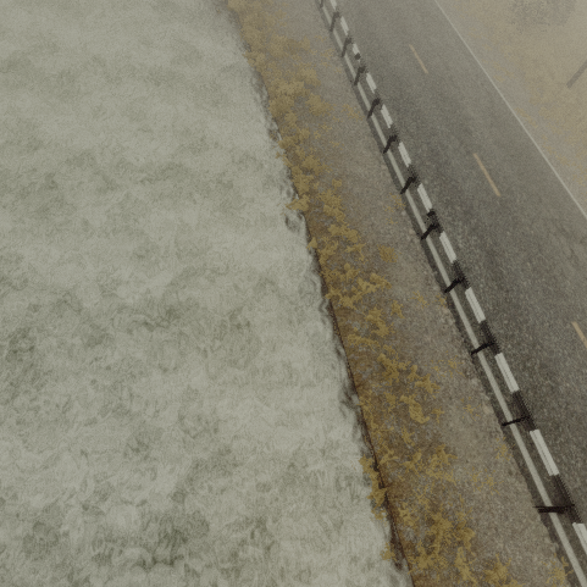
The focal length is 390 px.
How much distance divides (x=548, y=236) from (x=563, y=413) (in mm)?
6371

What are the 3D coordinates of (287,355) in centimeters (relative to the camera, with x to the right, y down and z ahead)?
(-11, 166, 1092)

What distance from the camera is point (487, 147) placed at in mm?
15010

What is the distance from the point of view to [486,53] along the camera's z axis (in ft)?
62.6

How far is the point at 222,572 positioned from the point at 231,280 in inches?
273

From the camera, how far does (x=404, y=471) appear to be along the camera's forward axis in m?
9.43

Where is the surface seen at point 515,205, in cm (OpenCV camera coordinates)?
(833, -330, 1365)

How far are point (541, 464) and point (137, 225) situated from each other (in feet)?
42.7

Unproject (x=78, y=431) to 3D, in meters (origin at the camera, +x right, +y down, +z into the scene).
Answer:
(-4.79, 3.07, 9.62)

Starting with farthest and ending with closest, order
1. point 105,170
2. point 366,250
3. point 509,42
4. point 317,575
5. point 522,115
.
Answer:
point 509,42
point 522,115
point 105,170
point 366,250
point 317,575

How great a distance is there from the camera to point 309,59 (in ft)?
54.2

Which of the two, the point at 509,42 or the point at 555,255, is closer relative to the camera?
the point at 555,255

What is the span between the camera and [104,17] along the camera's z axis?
1665cm

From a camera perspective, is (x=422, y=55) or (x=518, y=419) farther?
(x=422, y=55)

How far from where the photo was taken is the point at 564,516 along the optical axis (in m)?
9.15

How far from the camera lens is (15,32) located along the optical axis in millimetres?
15528

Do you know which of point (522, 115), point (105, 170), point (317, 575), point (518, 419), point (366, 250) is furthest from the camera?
point (522, 115)

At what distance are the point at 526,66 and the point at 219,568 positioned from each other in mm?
24270

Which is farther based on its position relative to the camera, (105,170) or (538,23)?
(538,23)

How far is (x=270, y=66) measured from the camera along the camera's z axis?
1588 centimetres

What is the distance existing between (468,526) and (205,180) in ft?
40.6

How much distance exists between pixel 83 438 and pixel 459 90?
18.9 m

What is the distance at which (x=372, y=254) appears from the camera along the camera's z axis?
12.2 meters
